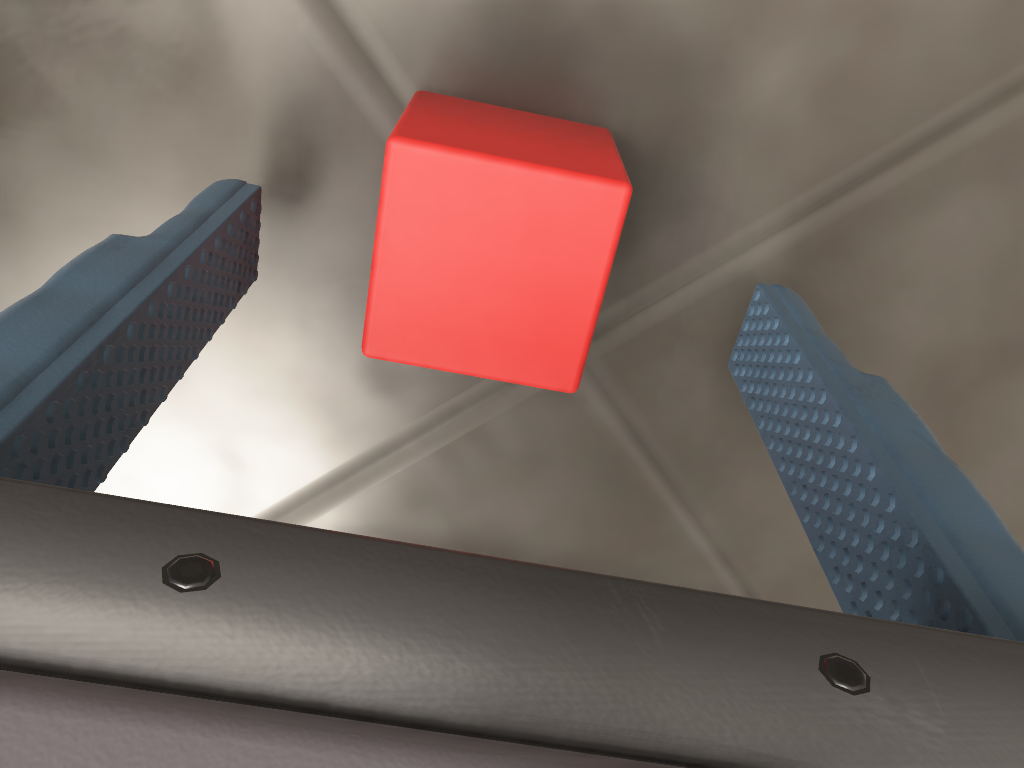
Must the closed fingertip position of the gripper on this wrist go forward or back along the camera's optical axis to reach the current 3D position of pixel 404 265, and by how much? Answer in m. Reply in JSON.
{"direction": "back", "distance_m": 0.032}

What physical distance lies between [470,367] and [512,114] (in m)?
0.06

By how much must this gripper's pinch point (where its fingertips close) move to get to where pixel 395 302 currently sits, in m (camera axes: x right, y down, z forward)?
(-0.024, 0.008, -0.028)

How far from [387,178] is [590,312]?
5.1 centimetres

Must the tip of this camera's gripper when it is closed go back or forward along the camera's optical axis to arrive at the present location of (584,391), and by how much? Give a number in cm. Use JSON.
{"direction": "forward", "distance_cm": 4.0}

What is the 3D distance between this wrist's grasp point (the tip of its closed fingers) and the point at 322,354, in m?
0.07

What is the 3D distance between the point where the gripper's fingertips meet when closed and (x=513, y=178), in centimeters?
4.4

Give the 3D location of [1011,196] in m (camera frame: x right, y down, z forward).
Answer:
(0.130, -0.049, 0.217)

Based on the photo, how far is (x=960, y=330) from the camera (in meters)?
0.24

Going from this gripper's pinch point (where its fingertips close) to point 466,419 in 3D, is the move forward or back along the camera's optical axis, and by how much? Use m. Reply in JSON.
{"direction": "forward", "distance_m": 0.046}

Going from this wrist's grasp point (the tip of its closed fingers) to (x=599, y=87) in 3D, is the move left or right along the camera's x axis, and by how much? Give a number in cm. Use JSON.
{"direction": "right", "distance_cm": 2.3}

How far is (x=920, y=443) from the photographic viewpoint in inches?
5.69

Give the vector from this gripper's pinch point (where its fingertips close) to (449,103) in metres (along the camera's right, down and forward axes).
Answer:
(-0.013, -0.040, -0.010)

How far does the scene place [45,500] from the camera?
0.07m

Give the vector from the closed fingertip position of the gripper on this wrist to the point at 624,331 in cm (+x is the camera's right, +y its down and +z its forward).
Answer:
(3.3, 1.1, 3.1)

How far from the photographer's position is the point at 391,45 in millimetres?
200

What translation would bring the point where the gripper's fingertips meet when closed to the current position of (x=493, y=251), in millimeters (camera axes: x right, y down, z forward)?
(-2, -2, -34)

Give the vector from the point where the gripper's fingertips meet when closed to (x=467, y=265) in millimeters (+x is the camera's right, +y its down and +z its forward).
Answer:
(-8, 1, -32)

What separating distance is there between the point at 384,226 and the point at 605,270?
4.7cm

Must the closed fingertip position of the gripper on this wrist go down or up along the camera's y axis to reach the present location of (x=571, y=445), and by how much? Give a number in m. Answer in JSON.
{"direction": "down", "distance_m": 0.045}
